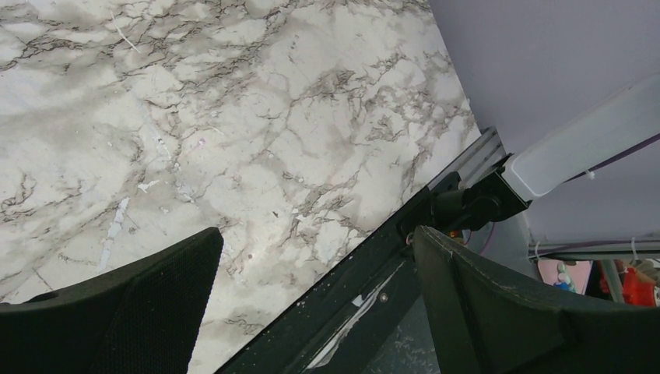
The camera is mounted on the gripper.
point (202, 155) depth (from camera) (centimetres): 33.0
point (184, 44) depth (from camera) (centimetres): 33.6
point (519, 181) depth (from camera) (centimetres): 41.6
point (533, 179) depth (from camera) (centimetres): 40.8
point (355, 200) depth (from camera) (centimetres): 45.0
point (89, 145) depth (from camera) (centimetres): 27.2
